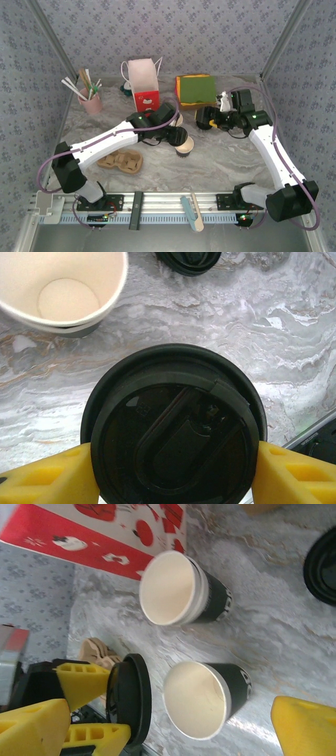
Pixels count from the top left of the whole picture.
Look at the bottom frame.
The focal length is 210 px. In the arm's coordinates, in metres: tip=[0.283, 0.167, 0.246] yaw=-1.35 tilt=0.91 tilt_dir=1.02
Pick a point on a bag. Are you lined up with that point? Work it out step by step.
Bag: at (78, 531)
Spot straight below the gripper: (291, 674)
Gap right in the image: about -0.161 m
Gap up in the image: about 0.173 m
Image right, in the arm's axes = (cos(yaw), sin(yaw)) = (cos(-1.35), sin(-1.35)) = (0.219, -0.976)
Image up, in the arm's axes = (-sin(yaw), cos(yaw)) = (0.976, 0.219)
Move = gap right * image right + gap up * image up = -0.161 * (0.219, -0.976) + 0.173 * (0.976, 0.219) = (0.134, 0.195) m
Target = tip + move = (0.283, 0.167) + (0.134, 0.195) = (0.417, 0.362) m
Length of the move = sqrt(0.134^2 + 0.195^2) = 0.237 m
Lined up (within 0.02 m)? 0.237 >= 0.02, so no
